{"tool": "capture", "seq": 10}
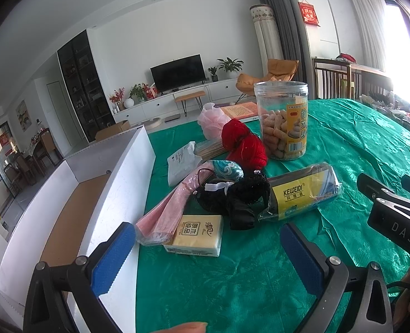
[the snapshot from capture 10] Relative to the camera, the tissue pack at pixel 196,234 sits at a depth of 196mm.
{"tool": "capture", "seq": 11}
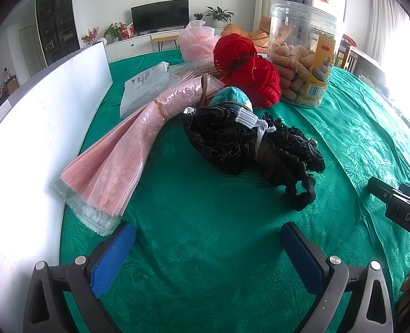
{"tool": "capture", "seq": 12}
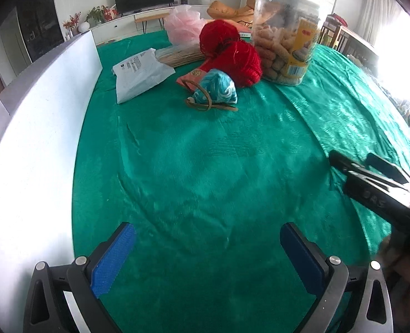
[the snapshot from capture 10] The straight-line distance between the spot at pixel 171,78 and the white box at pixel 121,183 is 2789mm.
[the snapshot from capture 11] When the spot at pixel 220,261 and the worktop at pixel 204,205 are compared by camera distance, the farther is the worktop at pixel 204,205.
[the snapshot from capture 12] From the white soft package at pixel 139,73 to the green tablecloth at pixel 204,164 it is 149mm.
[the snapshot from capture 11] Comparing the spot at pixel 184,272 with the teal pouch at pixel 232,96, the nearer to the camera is the spot at pixel 184,272.
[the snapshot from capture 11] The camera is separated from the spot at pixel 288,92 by 207mm.
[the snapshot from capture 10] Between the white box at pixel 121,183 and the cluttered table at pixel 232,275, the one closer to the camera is the cluttered table.
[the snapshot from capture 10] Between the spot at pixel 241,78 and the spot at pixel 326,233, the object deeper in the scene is the spot at pixel 241,78.
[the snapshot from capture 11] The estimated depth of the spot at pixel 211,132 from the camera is 117mm.
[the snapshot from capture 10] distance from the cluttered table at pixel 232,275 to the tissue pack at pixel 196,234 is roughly 66mm
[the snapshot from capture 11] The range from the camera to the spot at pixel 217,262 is 91mm.
